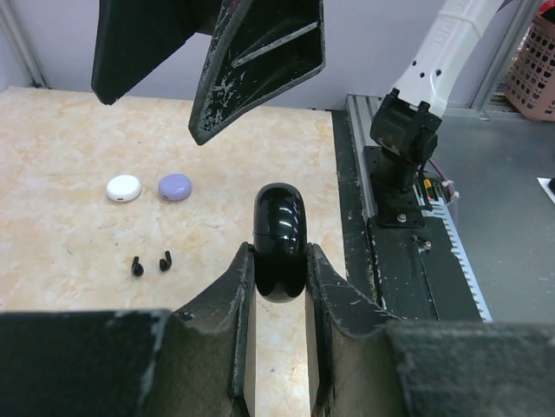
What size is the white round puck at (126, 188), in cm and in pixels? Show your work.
Physical size ≈ 4.9 cm
Edge pixels: (107, 188), (141, 188)
Size in the image = 141 - 107 = 34 px
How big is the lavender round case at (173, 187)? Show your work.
Physical size ≈ 4.7 cm
Edge pixels: (159, 187), (191, 187)
Size in the image = 191 - 159 = 32 px
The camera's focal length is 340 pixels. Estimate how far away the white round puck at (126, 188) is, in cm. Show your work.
Depth = focal length × physical size / size in the image = 340 × 4.9 / 34 = 49.0 cm
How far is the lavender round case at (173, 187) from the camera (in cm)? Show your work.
Depth = focal length × physical size / size in the image = 340 × 4.7 / 32 = 49.9 cm
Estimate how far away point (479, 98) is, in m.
0.751
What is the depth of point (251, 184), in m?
0.548
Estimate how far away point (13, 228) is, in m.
0.457
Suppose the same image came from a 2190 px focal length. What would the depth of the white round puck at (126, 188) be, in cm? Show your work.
Depth = focal length × physical size / size in the image = 2190 × 4.9 / 34 = 315.6 cm
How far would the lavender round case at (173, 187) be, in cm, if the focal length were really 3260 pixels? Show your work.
Depth = focal length × physical size / size in the image = 3260 × 4.7 / 32 = 478.8 cm
